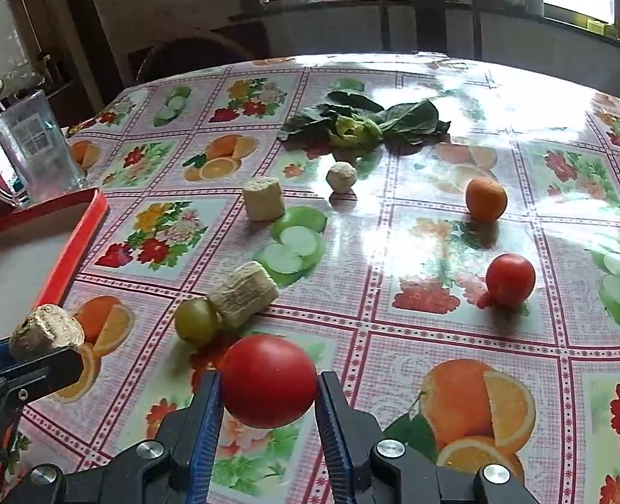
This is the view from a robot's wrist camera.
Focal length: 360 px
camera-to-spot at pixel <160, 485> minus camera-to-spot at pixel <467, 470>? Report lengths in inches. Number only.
-3.0
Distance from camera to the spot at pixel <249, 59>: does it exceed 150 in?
no
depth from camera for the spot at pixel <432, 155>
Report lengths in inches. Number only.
12.8
